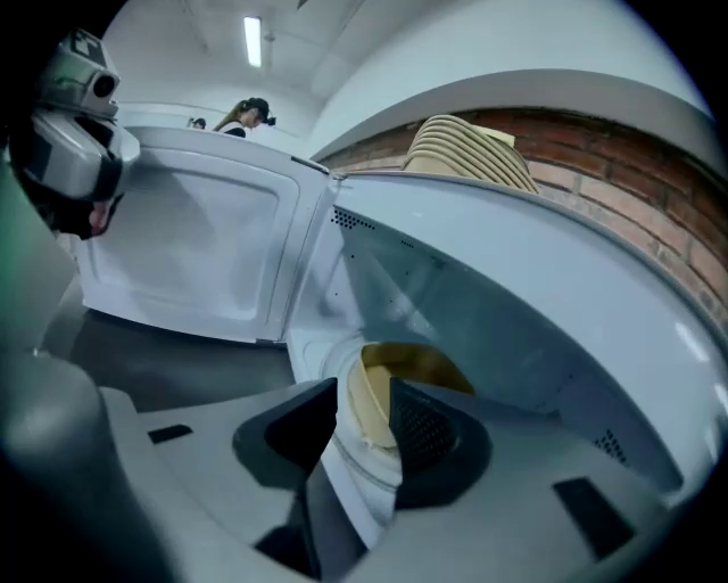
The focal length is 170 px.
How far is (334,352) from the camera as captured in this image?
22.7cm

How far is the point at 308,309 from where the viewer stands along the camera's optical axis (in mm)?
225

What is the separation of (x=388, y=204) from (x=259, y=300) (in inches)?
7.41

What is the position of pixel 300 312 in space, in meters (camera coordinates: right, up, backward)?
(-0.086, -0.027, -0.223)

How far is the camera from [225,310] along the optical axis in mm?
185

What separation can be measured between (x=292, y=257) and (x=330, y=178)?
0.094 meters

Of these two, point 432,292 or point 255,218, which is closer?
point 255,218

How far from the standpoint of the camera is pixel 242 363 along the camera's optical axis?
0.187 metres

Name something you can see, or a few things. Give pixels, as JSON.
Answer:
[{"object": "tan round container", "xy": [421, 368]}]

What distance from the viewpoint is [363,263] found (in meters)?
0.241

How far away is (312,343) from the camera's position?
22.6 centimetres

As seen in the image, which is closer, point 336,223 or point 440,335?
point 336,223

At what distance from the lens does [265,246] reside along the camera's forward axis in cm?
17.0

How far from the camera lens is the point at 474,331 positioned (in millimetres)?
252

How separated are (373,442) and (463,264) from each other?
0.566 ft

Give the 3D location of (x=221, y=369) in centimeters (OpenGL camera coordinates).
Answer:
(-17.5, -9.4, -16.3)

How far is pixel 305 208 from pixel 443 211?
14.2cm

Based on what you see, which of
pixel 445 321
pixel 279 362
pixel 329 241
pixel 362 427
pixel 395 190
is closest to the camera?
pixel 395 190
